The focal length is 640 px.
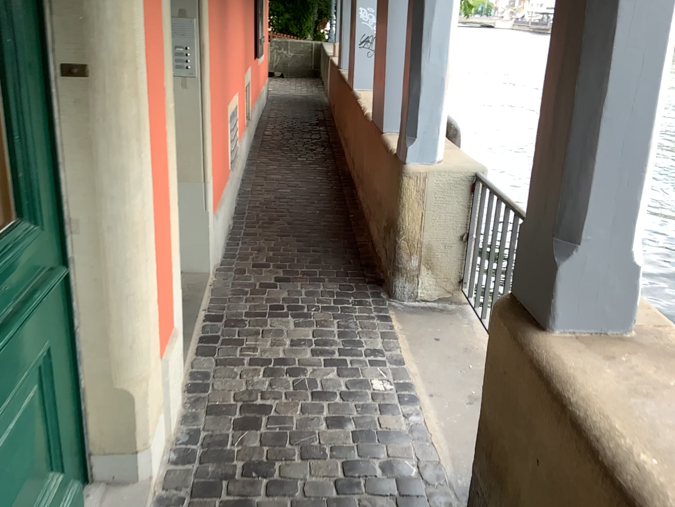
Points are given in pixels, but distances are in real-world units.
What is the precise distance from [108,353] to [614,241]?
4.63 ft

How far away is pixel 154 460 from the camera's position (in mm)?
2110

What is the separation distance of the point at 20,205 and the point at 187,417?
117cm

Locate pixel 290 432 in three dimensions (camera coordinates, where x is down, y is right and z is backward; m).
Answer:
(0.65, -0.17, -2.36)

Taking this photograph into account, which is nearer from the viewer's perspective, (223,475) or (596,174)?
(596,174)

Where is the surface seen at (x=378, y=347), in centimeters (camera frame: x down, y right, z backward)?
(44, 19, -300)

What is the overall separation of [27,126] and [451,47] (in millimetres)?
2192

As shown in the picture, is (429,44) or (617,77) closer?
(617,77)

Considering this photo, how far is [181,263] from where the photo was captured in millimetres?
2856

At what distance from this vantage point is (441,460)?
89.2 inches

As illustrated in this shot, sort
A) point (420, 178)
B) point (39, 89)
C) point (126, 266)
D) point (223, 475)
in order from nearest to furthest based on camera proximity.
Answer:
point (39, 89) → point (126, 266) → point (223, 475) → point (420, 178)

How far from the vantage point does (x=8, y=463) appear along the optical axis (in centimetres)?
136

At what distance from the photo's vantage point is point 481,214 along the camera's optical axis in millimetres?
3281

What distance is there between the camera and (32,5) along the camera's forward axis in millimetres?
1468

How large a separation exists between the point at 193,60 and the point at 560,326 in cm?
211

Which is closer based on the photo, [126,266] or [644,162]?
[644,162]

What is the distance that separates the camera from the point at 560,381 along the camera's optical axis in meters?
1.37

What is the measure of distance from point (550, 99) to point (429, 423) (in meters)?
1.40

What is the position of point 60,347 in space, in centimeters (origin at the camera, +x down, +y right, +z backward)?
(24, -71, -167)

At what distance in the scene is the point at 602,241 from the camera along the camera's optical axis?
1.51m

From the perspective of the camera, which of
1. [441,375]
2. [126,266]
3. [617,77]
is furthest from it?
[441,375]

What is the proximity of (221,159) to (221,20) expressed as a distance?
2.65 ft

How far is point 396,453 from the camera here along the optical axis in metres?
2.28
